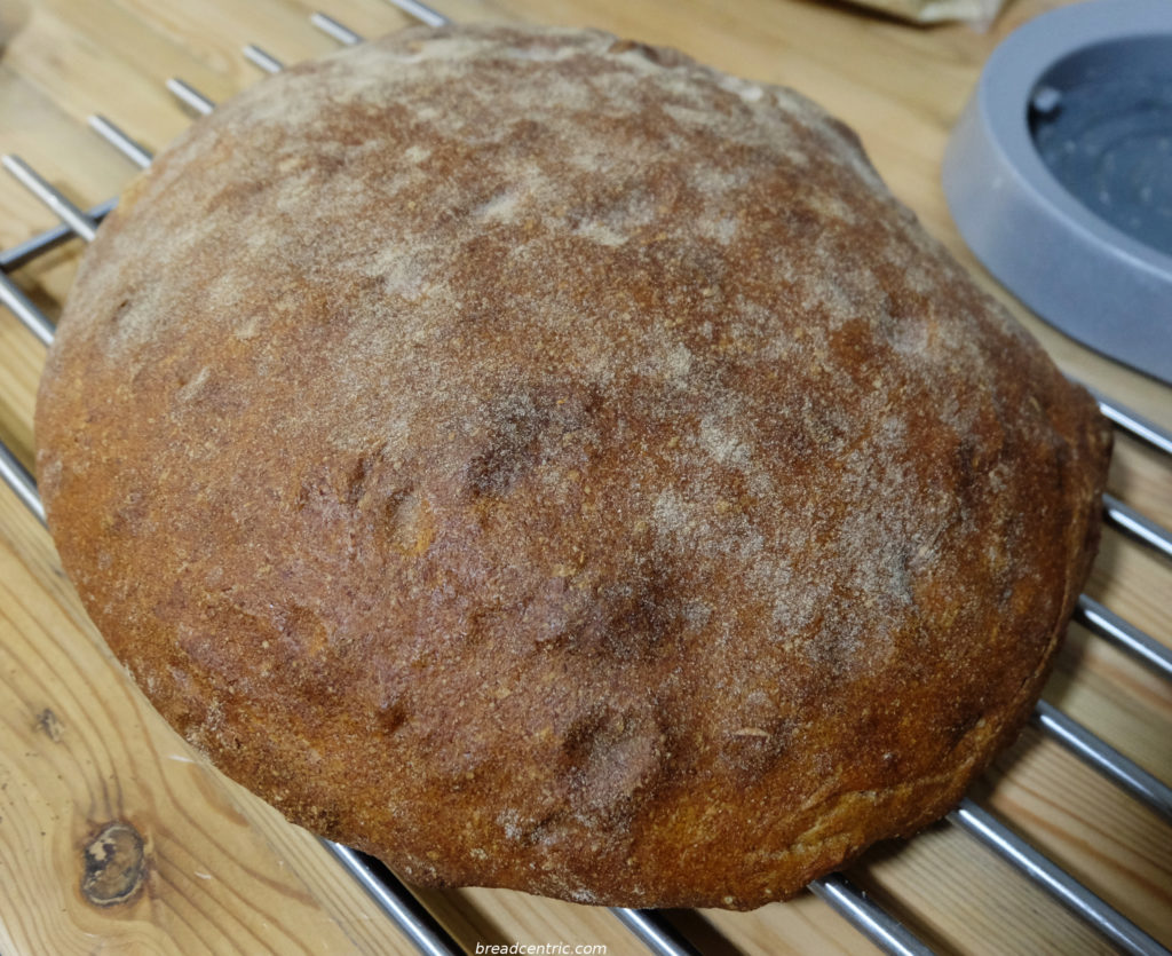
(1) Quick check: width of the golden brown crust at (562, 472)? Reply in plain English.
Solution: The true width of the golden brown crust at (562, 472) is 24.0 cm.
